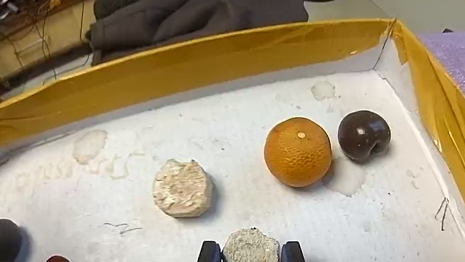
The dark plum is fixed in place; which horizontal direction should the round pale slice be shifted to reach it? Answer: right
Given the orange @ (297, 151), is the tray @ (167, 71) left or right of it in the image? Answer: left
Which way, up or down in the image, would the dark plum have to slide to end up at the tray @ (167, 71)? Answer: up
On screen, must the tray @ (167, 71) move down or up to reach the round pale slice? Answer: down
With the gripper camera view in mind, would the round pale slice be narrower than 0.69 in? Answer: no
